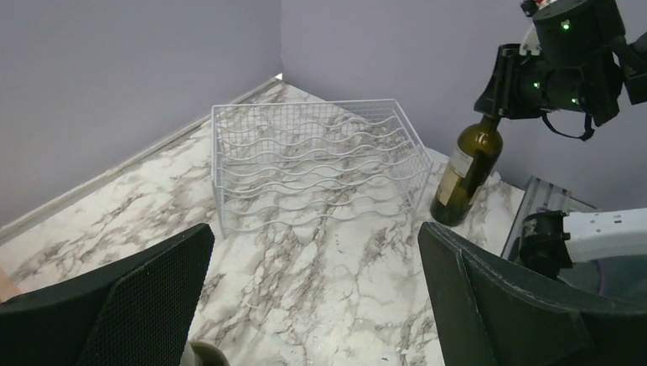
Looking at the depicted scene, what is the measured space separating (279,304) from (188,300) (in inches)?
18.53

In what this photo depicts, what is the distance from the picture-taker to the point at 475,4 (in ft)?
2.328

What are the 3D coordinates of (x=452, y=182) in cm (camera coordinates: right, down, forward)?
(23.1, -0.2, 64.6)

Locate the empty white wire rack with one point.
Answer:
[318,160]

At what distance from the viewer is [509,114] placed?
49.5cm

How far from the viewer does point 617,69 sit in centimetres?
37.8

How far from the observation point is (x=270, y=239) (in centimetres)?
65.7

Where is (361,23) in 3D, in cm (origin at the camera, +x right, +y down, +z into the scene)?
(9.2, -38.4, 87.2)

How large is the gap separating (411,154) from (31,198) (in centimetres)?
76.7

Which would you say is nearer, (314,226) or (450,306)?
(450,306)

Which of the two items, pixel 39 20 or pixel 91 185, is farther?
pixel 91 185

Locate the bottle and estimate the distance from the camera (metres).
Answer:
(467, 169), 0.611 metres

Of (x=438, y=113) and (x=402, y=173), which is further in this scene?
(x=438, y=113)

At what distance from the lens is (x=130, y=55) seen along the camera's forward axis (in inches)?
26.93

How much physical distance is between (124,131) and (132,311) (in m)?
0.759

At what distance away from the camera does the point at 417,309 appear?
0.584 metres

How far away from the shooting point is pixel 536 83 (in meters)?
0.443

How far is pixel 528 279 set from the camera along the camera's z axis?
85mm

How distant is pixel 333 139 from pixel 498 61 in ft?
1.486
